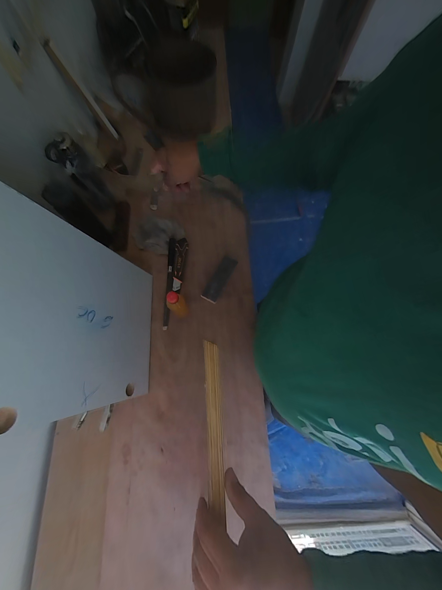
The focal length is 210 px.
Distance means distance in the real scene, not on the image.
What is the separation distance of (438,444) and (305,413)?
141 millimetres

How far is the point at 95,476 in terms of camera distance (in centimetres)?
59.7

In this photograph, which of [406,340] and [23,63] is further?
[23,63]

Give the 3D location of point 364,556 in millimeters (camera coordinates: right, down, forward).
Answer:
(155, 282, 227)

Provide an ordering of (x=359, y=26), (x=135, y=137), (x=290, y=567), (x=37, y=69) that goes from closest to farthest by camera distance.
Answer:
(x=290, y=567) → (x=37, y=69) → (x=135, y=137) → (x=359, y=26)

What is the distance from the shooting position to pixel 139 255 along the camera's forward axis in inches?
30.21

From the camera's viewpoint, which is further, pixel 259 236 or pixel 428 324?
pixel 259 236

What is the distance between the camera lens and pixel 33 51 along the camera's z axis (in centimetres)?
57.7

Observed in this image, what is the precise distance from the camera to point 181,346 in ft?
2.243

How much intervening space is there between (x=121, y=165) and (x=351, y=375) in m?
1.105

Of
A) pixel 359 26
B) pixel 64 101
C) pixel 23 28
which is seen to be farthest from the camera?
pixel 359 26

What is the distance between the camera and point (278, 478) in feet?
3.736

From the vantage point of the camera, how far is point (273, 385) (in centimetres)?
32.6

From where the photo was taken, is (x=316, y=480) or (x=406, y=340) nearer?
(x=406, y=340)

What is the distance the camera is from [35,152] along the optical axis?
1.945 ft

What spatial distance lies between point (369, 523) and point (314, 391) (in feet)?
4.799

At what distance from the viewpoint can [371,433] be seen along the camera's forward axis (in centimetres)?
18.6

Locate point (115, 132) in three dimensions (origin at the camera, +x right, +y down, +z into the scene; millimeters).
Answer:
(-451, -694, 901)

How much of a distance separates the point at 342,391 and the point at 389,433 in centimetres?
4.5

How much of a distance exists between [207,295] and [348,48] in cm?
153.4

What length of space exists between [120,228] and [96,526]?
92.3cm

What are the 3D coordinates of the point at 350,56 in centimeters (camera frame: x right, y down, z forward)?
(70.7, -130.2, 115.2)

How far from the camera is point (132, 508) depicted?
1.840ft
